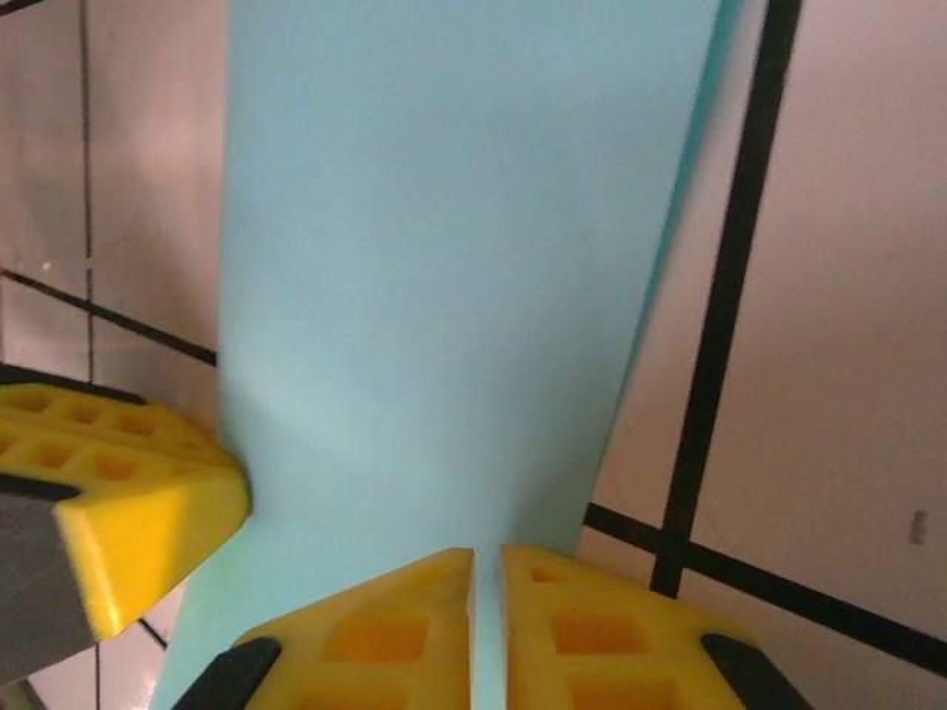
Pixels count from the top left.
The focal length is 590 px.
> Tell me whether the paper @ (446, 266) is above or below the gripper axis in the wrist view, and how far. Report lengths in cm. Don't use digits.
Up: four centimetres.
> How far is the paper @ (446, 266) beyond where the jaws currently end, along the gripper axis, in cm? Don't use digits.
Three centimetres.
